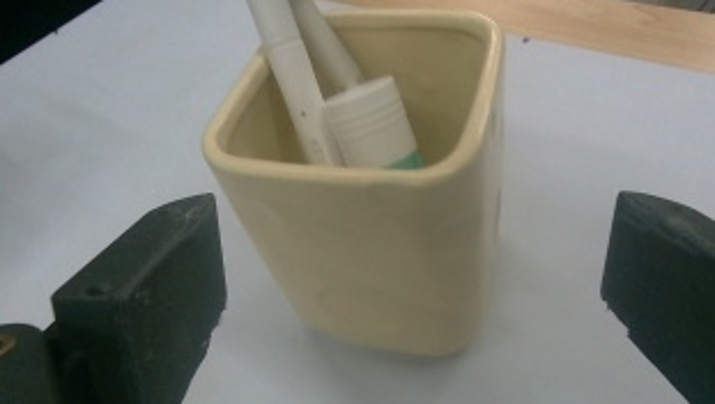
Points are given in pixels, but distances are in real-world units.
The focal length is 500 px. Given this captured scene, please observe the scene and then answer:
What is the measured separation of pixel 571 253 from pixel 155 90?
0.314 m

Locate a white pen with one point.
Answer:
(286, 58)

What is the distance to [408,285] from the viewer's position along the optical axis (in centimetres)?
15.6

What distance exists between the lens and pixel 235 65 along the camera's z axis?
384 mm

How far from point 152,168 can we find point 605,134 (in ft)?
0.889

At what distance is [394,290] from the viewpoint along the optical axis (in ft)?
0.526

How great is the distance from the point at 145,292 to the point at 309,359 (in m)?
0.156

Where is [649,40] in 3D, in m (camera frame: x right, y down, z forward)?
(0.205, -0.114, 0.346)

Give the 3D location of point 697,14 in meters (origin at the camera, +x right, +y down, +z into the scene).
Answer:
(0.246, -0.136, 0.355)

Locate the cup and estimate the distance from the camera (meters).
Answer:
(375,235), 0.140 meters

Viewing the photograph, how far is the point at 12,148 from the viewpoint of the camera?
367 mm

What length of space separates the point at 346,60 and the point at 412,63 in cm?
2.4

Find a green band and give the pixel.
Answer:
(403,161)

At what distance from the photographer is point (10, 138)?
1.232 feet

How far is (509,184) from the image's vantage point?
0.848ft

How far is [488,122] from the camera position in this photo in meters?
0.132

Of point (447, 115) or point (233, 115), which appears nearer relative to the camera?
point (233, 115)

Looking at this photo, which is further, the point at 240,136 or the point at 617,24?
the point at 617,24

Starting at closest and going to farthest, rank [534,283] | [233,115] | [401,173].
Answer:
[401,173], [233,115], [534,283]

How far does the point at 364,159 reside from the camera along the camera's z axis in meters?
0.166
